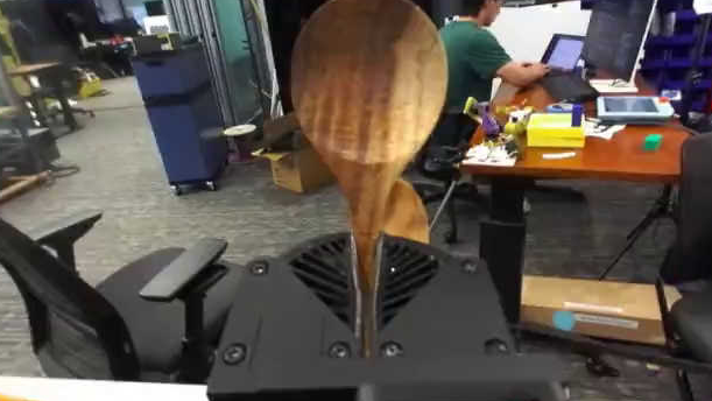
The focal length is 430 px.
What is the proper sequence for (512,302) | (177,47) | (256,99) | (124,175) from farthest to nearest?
(256,99)
(124,175)
(177,47)
(512,302)

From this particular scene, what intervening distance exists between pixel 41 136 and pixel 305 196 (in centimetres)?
283.2

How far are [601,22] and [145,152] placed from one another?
4.04 meters

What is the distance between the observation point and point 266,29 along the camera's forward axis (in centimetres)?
365.2

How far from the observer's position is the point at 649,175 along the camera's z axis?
116.1 centimetres

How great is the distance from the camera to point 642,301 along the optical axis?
1.60 meters

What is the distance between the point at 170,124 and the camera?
10.134 ft

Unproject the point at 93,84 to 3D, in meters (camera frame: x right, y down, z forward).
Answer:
(-3.406, -1.510, 5.579)

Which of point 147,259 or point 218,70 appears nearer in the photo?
point 147,259

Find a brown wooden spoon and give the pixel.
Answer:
(368, 93)

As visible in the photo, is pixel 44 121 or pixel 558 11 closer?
pixel 558 11

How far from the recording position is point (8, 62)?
14.870ft

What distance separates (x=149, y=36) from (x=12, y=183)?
2.10 meters

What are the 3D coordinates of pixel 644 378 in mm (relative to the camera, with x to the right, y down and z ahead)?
(998, 615, 1462)

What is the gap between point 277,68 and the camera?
12.556 feet

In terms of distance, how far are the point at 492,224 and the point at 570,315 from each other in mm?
515

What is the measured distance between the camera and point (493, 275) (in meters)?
1.57

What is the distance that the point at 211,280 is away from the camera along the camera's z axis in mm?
1013
